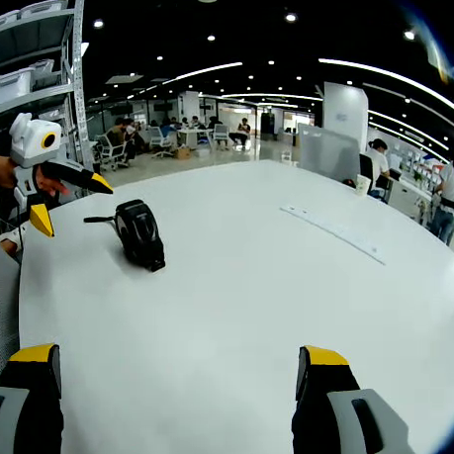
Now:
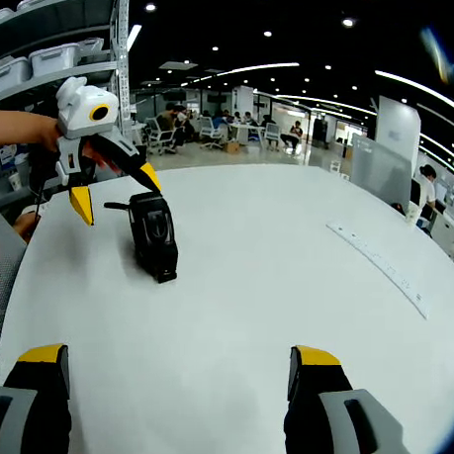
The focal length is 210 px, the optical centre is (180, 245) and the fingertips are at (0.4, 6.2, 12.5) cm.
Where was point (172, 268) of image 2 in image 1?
[161, 258]
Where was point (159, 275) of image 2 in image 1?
[152, 266]
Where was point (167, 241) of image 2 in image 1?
[153, 238]
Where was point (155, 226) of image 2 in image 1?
[145, 225]
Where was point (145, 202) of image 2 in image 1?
[131, 208]
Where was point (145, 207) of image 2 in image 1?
[133, 212]
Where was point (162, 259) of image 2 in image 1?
[152, 254]
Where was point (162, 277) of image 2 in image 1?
[155, 266]
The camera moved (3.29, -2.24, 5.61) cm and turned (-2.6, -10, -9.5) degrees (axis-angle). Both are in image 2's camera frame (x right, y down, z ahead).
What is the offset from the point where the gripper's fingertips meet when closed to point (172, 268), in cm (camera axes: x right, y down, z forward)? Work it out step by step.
Same point in image 1: (161, 258)
Lens distortion: small
Corrected for the turn = (161, 258) rotated by (2.6, 10, 9.5) degrees = (196, 248)
Parallax in x = 196 - 172 = 24 px
Pixels from centre = 196 - 180 = 16 px
Depth = (focal length * move right - pixels from centre * move ahead) / parallax = (210 * 3.29 - 16 * 5.61) / 24 = (690.9 - 89.76) / 24 = 601.14 / 24 = 25.0 cm
Right of the camera = (x - centre x) * depth / focal length = (172 - 180) * 25.0 / 210 = -1.0 cm
Down from the camera = (y - centre y) * depth / focal length = (268 - 245) * 25.0 / 210 = 2.7 cm
Offset = (right, down, depth) - fingertips = (-1.0, 2.7, 25.0) - (0.4, 6.2, 12.5) = (-1.4, -3.5, 12.5) cm
Would closing now pinch that exact spot? no
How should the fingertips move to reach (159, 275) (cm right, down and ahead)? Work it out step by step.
Same point in image 1: (152, 266)
Lens distortion: small
Corrected for the turn = (152, 266) rotated by (2.6, 10, 9.5) degrees = (186, 254)
Parallax in x = 186 - 159 = 27 px
Pixels from centre = 186 - 180 = 6 px
Depth = (focal length * move right - pixels from centre * move ahead) / parallax = (210 * 3.29 - 6 * 5.61) / 27 = (690.9 - 33.66) / 27 = 657.24 / 27 = 24.3 cm
Right of the camera = (x - centre x) * depth / focal length = (159 - 180) * 24.3 / 210 = -2.4 cm
Down from the camera = (y - centre y) * depth / focal length = (275 - 245) * 24.3 / 210 = 3.5 cm
Offset = (right, down, depth) - fingertips = (-2.4, 3.5, 24.3) - (0.4, 6.2, 12.5) = (-2.8, -2.7, 11.8) cm
Would closing now pinch that exact spot? no
